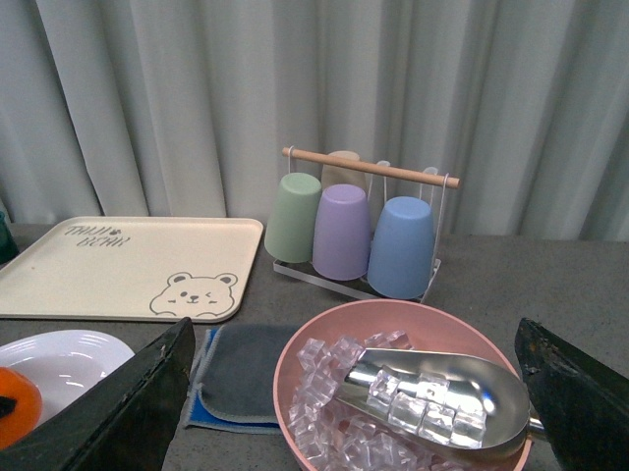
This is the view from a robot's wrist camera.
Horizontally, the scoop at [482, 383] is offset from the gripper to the right.
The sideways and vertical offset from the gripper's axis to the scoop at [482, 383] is 123 millimetres to the right and 182 millimetres down.
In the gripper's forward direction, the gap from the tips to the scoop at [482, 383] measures 134 millimetres.
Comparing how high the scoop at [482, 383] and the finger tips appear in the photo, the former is lower.
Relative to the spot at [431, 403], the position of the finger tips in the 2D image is higher.
